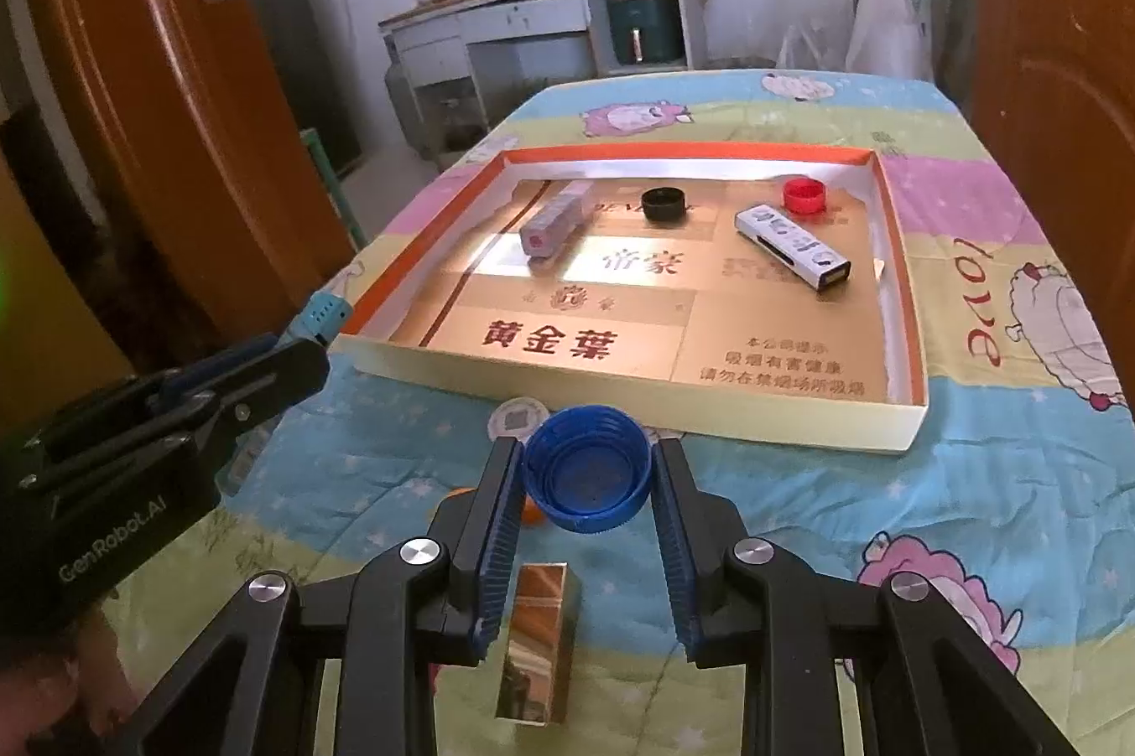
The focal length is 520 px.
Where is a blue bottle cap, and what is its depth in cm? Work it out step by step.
Location: (587, 467)
Edges: (586, 405), (586, 534)
Span in pixels = 534 − 405 = 129 px
True span ≈ 3.1 cm
Distance = focal length × true span / span in pixels = 520 × 3.1 / 129 = 12.5 cm
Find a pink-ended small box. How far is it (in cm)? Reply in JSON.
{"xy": [554, 226], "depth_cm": 32.9}
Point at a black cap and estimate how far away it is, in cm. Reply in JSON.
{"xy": [664, 206], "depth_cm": 33.8}
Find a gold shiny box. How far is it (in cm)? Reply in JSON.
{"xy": [535, 646], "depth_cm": 14.5}
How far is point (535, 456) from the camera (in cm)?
12.0
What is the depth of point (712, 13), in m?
1.747
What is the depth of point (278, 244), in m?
0.338
